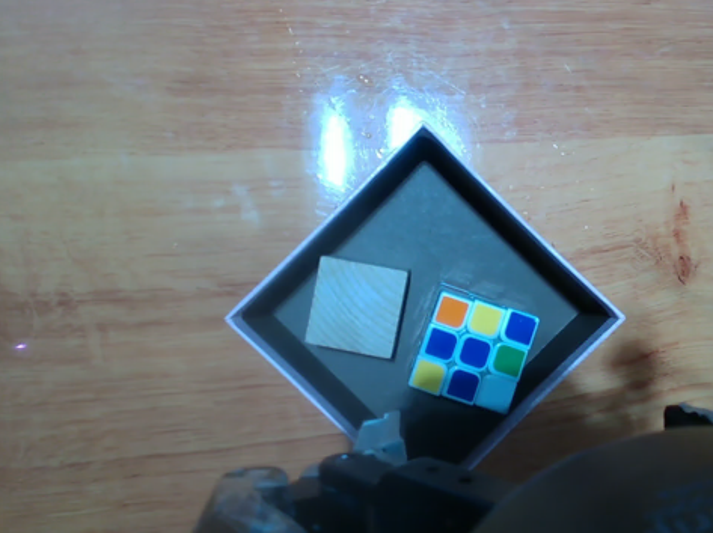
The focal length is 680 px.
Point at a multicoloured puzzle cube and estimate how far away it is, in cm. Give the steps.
Location: (480, 335)
Endpoints: (425, 335), (522, 368)
Apparent span = sqrt((522 - 425)**2 + (368 - 335)**2) = 102 px
Physical span ~ 5.4 cm
Depth = focal length * physical span / apparent span = 680 * 5.4 / 102 = 36.0 cm
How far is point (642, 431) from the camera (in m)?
0.429
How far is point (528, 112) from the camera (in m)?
0.425
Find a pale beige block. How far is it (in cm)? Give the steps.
Location: (359, 289)
Endpoints: (348, 350), (365, 264)
Apparent span = sqrt((365 - 348)**2 + (350 - 264)**2) = 88 px
Physical span ~ 4.8 cm
Depth = focal length * physical span / apparent span = 680 * 4.8 / 88 = 37.1 cm
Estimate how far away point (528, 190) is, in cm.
42.6
